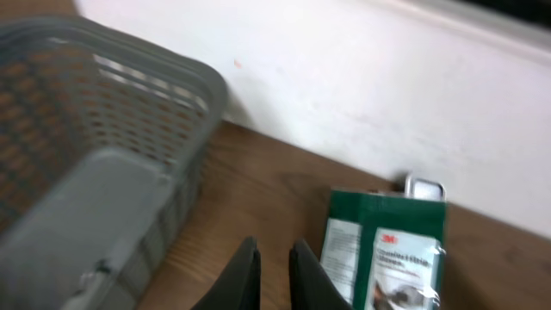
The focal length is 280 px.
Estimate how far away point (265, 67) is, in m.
0.55
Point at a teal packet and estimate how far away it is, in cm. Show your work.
Pixel: (383, 252)
Edge pixels: (323, 247), (442, 259)
Apparent size = √((442 − 323)² + (259 − 247)²) = 120 px
Physical size ≈ 13.4 cm
Depth = focal length × physical size / apparent size = 280 × 13.4 / 120 = 31.3 cm
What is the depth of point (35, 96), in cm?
40.5
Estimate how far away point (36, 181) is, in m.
0.46
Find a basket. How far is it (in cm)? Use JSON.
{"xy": [112, 103], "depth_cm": 46.3}
